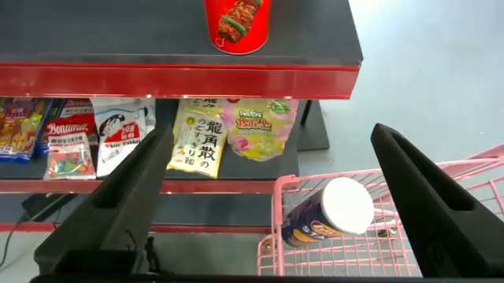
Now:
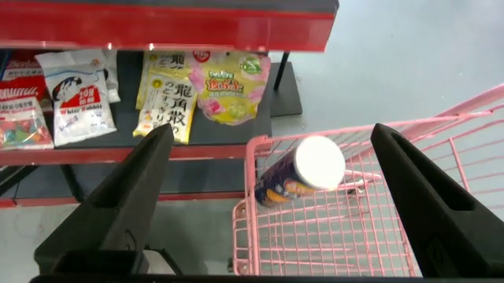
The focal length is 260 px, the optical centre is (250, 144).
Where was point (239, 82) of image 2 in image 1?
[268, 121]
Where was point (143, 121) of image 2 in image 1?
[176, 155]
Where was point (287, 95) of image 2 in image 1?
[313, 130]
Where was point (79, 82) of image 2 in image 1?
[122, 119]
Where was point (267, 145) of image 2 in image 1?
[294, 183]
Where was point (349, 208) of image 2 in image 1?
[380, 251]
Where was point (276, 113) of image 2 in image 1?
[302, 148]
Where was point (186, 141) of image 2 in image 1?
[215, 176]
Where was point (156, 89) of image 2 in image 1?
[189, 125]
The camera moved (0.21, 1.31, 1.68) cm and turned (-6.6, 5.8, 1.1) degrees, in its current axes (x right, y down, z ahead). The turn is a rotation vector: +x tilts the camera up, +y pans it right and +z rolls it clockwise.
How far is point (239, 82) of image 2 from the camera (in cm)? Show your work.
In image 1: (268, 121)
Lens distortion: small
Without the rotation = (268, 121) rotated by (6.6, -5.8, -1.1) degrees = (241, 90)
Parallax in y = 90 − 82 = 8 px, too small to triangulate
Estimated depth ≈ 52.1 cm
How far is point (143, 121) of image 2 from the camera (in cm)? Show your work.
In image 1: (176, 155)
Lens distortion: small
Without the rotation = (176, 155) rotated by (6.6, -5.8, -1.1) degrees = (146, 127)
Parallax in y = 127 − 121 = 6 px, too small to triangulate
Estimated depth ≈ 61.0 cm
